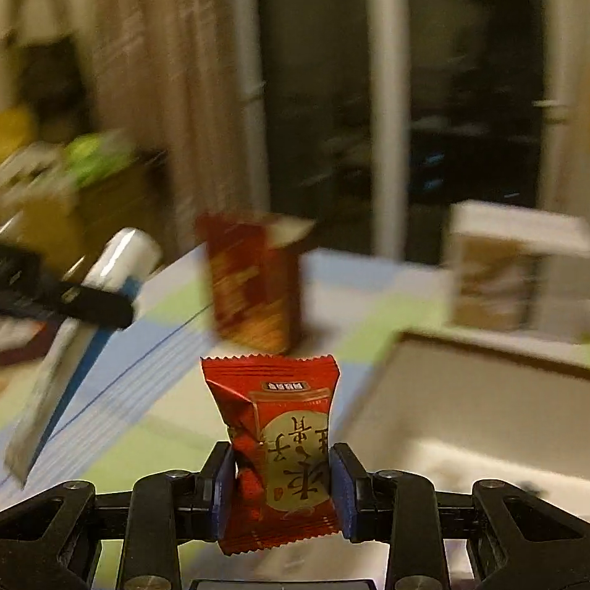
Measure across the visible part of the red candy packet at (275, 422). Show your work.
Actual span ≈ 5.7 cm
Edge pixels: (269, 356), (287, 543)
Apparent span = sqrt((287 - 269)^2 + (543 - 356)^2) = 188 px
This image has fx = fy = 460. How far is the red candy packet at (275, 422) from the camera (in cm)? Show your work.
Depth = focal length * actual span / apparent span = 460 * 5.7 / 188 = 13.9 cm
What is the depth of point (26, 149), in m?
1.338
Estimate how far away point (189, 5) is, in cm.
133.6
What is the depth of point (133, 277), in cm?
22.2
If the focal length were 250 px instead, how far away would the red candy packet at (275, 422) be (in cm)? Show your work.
Depth = focal length * actual span / apparent span = 250 * 5.7 / 188 = 7.6 cm
